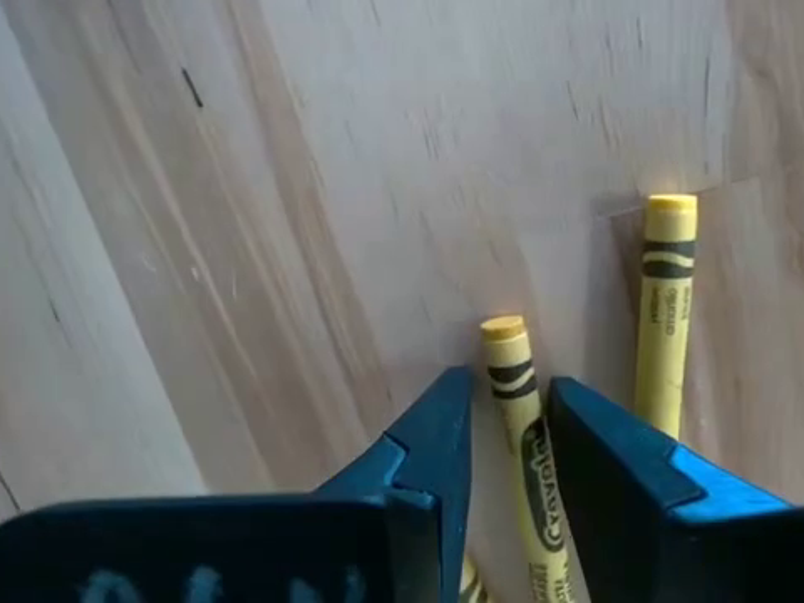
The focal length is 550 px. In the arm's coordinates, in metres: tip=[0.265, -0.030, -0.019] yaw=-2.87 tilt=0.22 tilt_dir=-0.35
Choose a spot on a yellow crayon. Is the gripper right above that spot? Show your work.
Yellow crayon: at (518, 429)
Going straight down, the gripper lands at: (524, 395)
Error right in the picture ≈ 0.000 m
Error up in the picture ≈ -0.004 m
Picture right, in the arm's axes = (cos(yaw), sin(yaw)) = (cos(-2.87), sin(-2.87)) = (-0.963, -0.268)
Picture up, in the arm's axes = (-sin(yaw), cos(yaw)) = (0.268, -0.963)
Move = error right × picture right + error up × picture up = 0.000 × (-0.963, -0.268) + (-0.004) × (0.268, -0.963) = (-0.001, 0.004) m
Target = tip + move = (0.265, -0.030) + (-0.001, 0.004) = (0.264, -0.026) m
Length of the move = √((-0.001)² + 0.004²) = 0.004 m
Lined up (within 0.02 m)? 0.004 < 0.02, so yes
